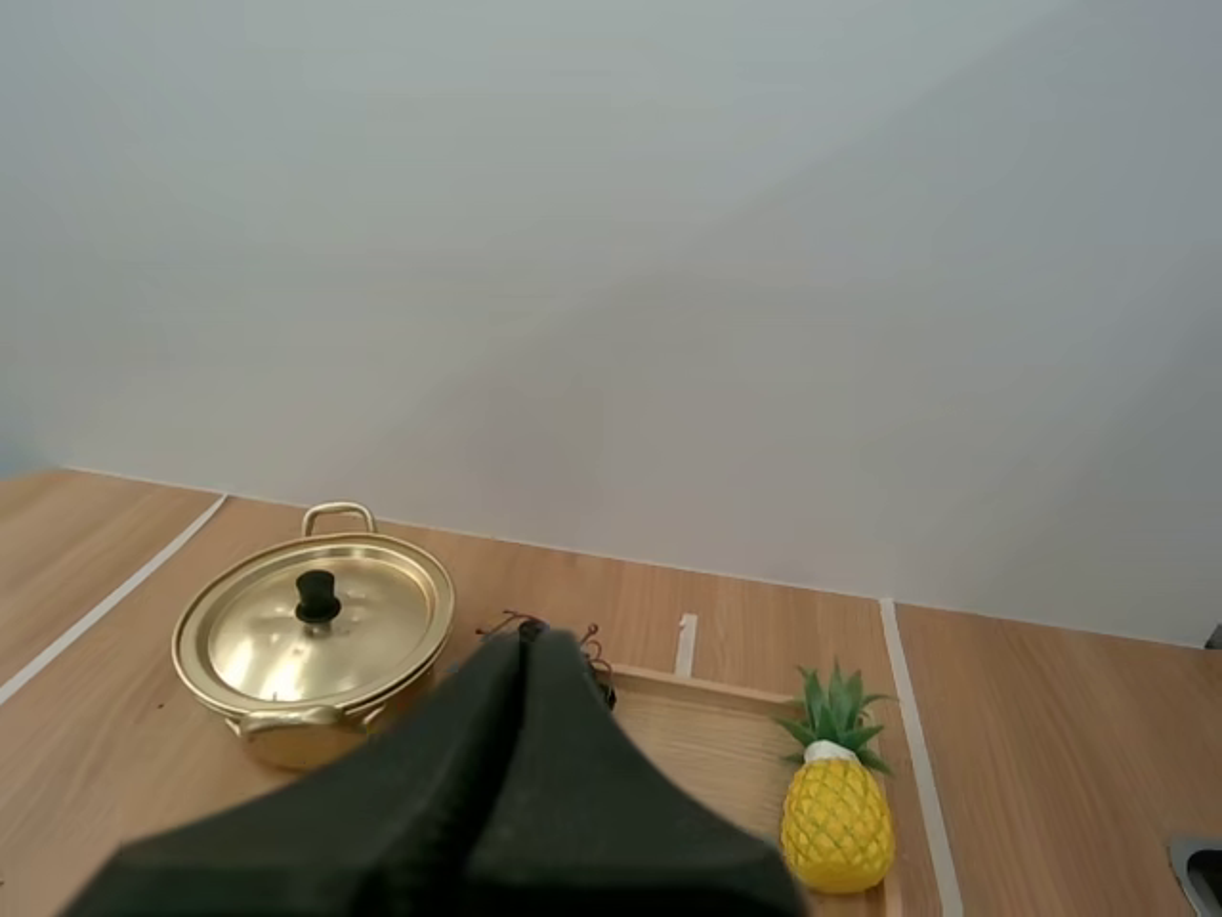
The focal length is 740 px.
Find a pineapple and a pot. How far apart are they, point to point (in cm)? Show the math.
Pineapple: pixel (837, 839), depth ≈ 37.5 cm
Pot: pixel (312, 640), depth ≈ 44.9 cm
Gap across the image ≈ 31.0 cm
Depth gap = 44.9 - 37.5 = 7.4 cm
Total distance = sqrt(gap across the image^2 + depth gap^2) = sqrt(31.0^2 + 7.4^2) = 31.9 cm
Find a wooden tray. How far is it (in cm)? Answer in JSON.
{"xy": [707, 734], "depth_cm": 49.0}
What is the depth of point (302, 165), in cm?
52.9
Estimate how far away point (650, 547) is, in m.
0.651
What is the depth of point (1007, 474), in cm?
56.0
